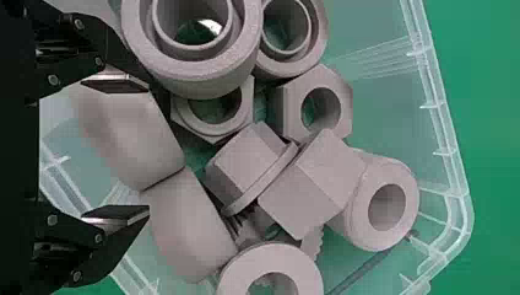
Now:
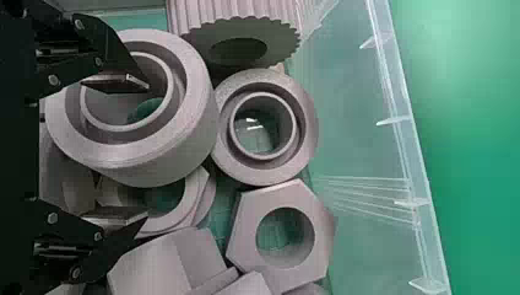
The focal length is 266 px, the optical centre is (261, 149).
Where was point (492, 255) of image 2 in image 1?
[448, 92]
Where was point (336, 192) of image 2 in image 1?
[349, 67]
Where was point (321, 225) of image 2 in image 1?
[343, 93]
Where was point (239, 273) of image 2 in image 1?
[297, 145]
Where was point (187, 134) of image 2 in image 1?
[258, 39]
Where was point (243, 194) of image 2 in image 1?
[284, 87]
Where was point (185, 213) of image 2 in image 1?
[246, 112]
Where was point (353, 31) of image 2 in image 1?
out of view
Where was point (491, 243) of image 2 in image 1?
[447, 84]
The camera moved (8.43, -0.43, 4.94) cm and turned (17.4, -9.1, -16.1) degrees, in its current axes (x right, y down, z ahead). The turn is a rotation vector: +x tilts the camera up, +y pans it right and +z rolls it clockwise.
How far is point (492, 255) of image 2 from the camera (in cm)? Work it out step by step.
Match in image 1: (448, 92)
Lens distortion: small
Corrected for the turn = (448, 92) rotated by (-17.4, 9.1, 16.1) degrees = (521, 240)
Disparity in x = 521 - 492 = 29 px
Pixels from centre = 521 - 261 = 260 px
Depth = (focal length * move right - pixels from centre * move ahead) / disparity = (266 * 8.43 - 260 * 4.94) / 29 = (2242.38 - 1284.4) / 29 = 957.98 / 29 = 33.0 cm
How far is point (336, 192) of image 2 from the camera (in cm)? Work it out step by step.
Match in image 1: (349, 67)
Lens distortion: small
Corrected for the turn = (349, 67) rotated by (-17.4, 9.1, 16.1) degrees = (404, 181)
Disparity in x = 404 - 336 = 68 px
Pixels from centre = 404 - 261 = 143 px
Depth = (focal length * move right - pixels from centre * move ahead) / disparity = (266 * 8.43 - 143 * 4.94) / 68 = (2242.38 - 706.42) / 68 = 1535.96 / 68 = 22.6 cm
